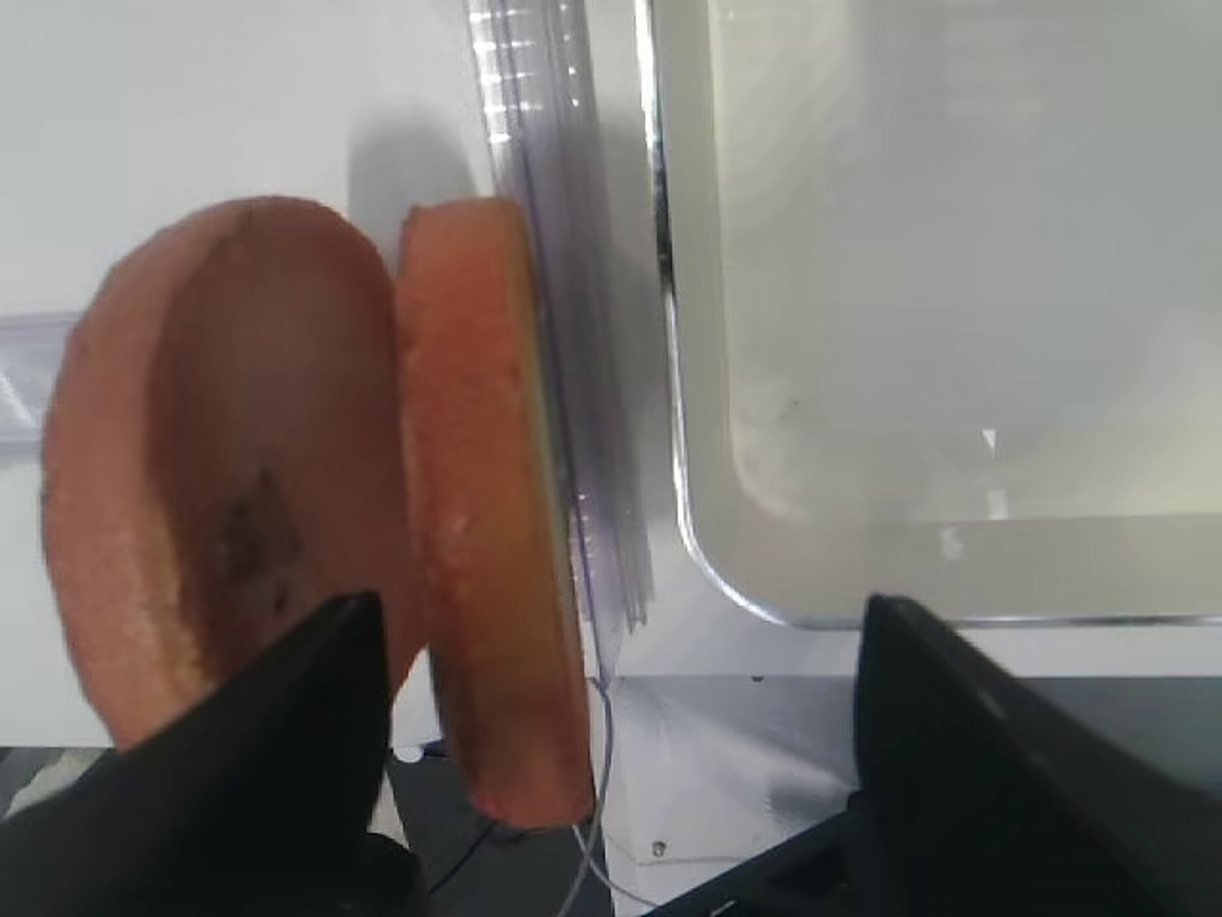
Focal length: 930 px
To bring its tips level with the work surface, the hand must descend 86 millimetres.
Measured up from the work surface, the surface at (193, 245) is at 66 millimetres.
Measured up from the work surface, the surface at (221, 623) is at 93 millimetres.
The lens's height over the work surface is 183 millimetres.
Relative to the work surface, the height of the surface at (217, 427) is 79 millimetres.
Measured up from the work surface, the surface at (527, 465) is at 89 millimetres.
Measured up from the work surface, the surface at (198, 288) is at 72 millimetres.
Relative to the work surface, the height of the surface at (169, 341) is 81 millimetres.
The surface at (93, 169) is 0 millimetres above the work surface.
